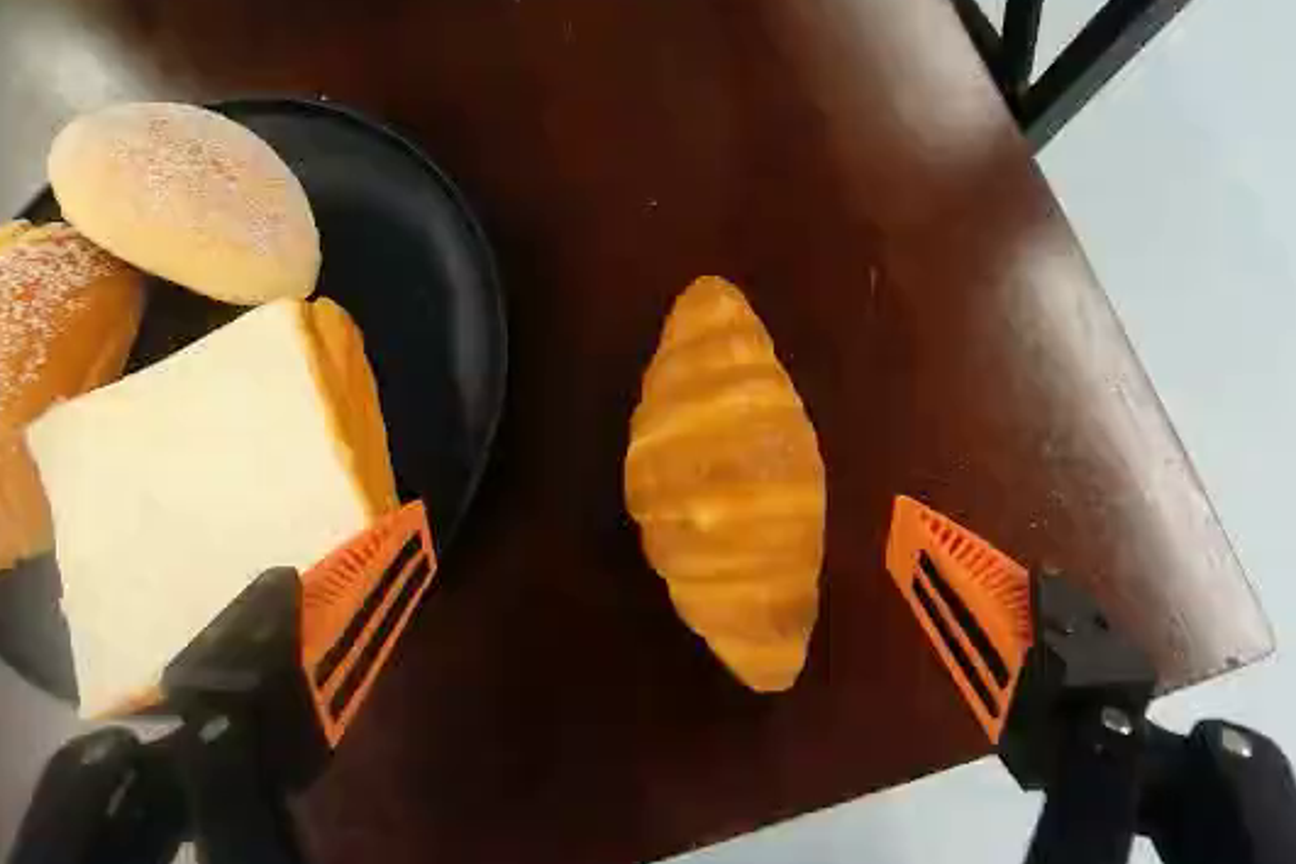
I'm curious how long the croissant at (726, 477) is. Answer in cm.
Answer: 13.2 cm
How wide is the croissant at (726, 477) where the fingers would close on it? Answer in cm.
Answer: 6.5 cm
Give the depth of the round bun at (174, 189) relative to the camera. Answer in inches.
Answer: 8.0 in
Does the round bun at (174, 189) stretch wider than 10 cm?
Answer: no
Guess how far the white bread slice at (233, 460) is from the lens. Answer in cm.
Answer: 19.2 cm
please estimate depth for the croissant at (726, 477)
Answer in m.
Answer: 0.183 m
